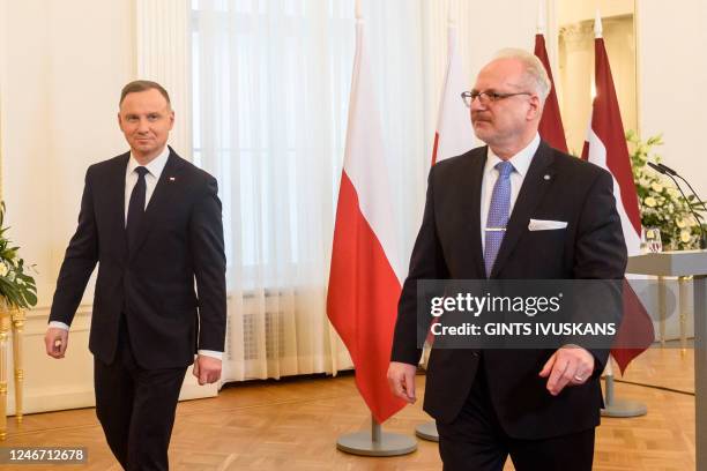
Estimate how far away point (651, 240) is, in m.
4.637
